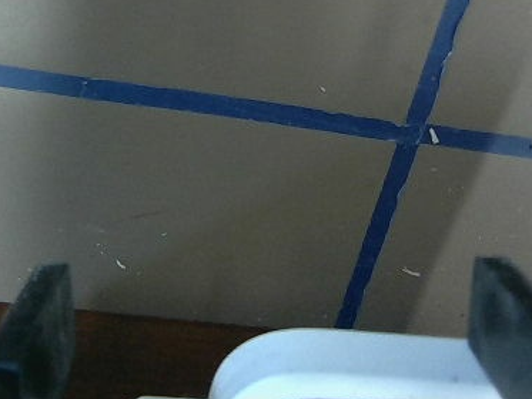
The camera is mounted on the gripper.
1. What is the handle at column 355, row 371's position relative to the fingertips, in the tool frame? In cm, please.
2.3 to the right; 3.2 down; 0.7 forward
